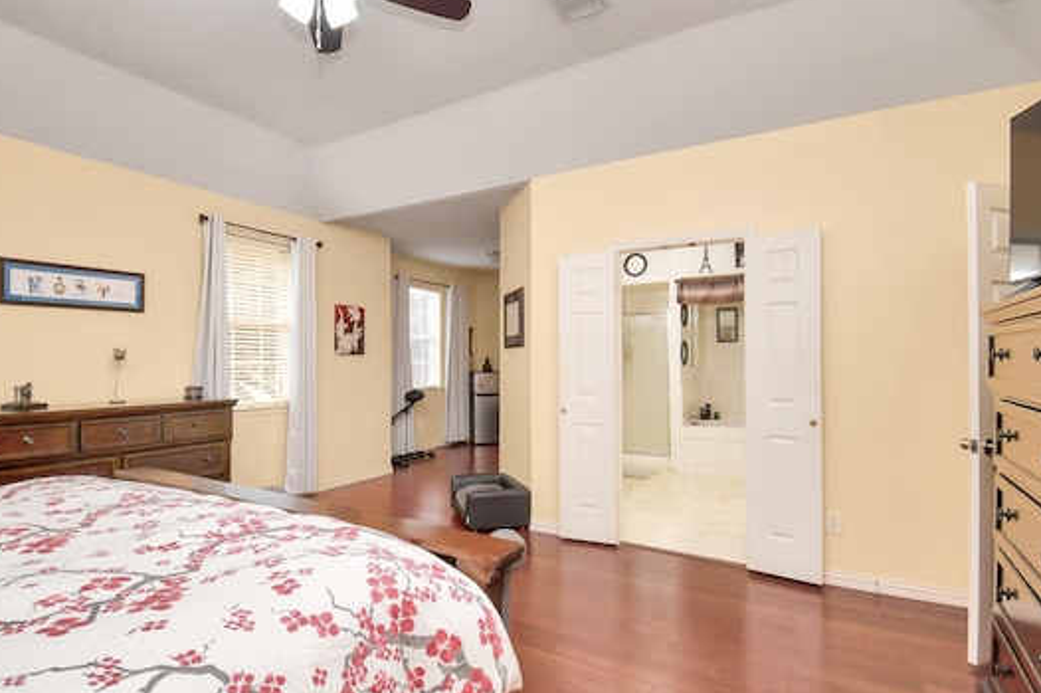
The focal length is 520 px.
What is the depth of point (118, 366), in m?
3.527
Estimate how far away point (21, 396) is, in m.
3.018
